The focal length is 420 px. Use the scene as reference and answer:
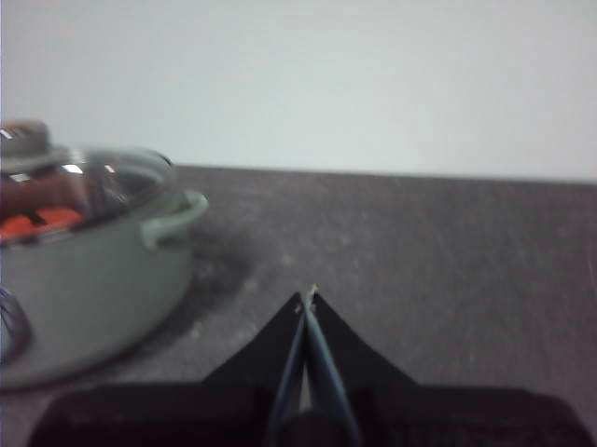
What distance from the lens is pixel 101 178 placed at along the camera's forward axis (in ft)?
1.472

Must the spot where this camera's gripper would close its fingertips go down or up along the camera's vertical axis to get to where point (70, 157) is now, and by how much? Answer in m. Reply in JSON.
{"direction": "up", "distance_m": 0.091}

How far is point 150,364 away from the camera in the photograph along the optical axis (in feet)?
1.177

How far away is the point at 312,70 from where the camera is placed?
0.747 metres

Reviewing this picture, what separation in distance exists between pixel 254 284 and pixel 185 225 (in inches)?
5.75

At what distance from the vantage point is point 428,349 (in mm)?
363

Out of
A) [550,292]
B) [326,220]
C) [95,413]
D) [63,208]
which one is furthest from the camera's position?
[326,220]

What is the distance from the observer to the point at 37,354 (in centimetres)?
30.1

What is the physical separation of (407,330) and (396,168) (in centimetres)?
45.6

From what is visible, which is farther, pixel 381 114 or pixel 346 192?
pixel 381 114

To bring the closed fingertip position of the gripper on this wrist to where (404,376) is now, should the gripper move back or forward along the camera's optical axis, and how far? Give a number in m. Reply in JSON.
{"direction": "back", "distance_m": 0.051}

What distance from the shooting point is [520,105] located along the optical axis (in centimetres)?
69.6

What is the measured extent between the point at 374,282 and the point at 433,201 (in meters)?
0.250

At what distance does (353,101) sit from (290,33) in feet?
0.523

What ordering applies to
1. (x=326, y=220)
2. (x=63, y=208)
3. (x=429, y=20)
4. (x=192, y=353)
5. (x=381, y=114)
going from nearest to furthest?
(x=192, y=353) → (x=63, y=208) → (x=326, y=220) → (x=429, y=20) → (x=381, y=114)

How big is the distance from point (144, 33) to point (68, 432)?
0.867m

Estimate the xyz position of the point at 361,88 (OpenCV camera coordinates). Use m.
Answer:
(0.098, -0.237, 0.742)

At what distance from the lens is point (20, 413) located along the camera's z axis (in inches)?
12.37

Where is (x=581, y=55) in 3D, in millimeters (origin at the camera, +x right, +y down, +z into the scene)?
(424, -257, 647)

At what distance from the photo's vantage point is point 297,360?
105 millimetres

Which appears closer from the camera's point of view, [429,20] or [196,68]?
[429,20]

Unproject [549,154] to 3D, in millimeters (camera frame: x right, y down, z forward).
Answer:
(413, -115, 715)

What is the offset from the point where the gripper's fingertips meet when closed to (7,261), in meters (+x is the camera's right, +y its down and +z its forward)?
(-0.193, -0.001, 0.140)

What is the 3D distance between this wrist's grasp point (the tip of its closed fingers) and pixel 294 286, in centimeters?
32.9

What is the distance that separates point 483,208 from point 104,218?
518 millimetres

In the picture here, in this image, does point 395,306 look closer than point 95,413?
No

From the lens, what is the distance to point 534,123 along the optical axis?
0.702 m
